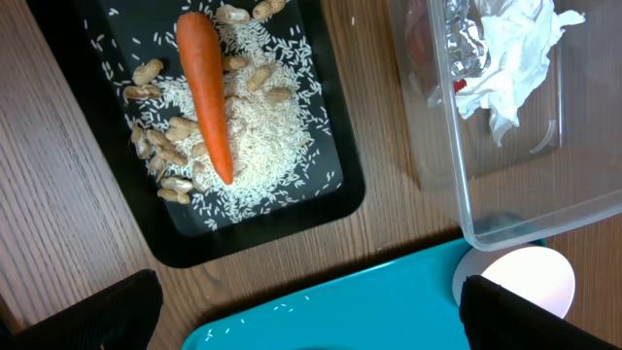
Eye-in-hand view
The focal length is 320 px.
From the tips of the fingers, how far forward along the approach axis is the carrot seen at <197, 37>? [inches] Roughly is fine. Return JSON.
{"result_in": 7}
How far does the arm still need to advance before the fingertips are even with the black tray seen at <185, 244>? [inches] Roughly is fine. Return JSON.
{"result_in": 6}
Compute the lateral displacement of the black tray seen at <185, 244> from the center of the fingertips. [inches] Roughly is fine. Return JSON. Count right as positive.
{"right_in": -5}
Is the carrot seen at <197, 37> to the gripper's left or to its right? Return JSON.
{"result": "left"}
